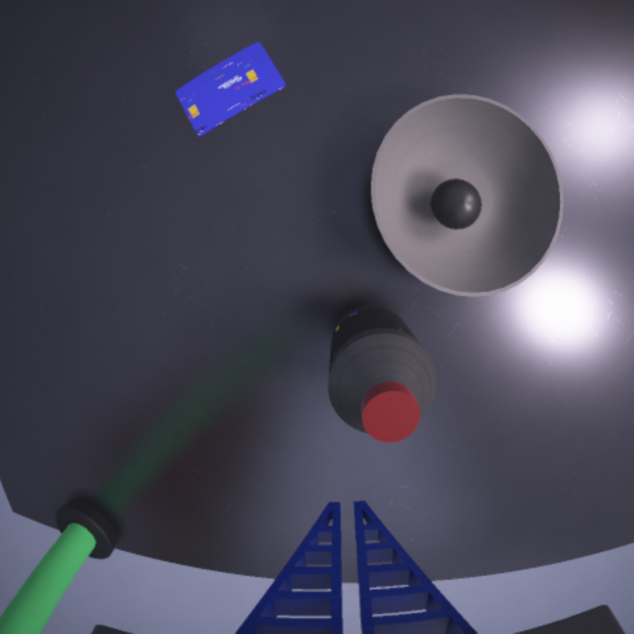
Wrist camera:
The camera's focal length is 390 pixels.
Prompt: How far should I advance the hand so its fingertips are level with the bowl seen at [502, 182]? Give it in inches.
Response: 7.0 in.

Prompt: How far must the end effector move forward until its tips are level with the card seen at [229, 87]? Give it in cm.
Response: 18.8 cm.

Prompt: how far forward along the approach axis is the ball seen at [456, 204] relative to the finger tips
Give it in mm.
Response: 141 mm.

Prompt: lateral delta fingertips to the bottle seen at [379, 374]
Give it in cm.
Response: Right: 1.9 cm.

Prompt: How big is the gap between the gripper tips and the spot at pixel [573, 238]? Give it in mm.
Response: 304 mm.

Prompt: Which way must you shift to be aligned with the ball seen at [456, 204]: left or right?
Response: Right.

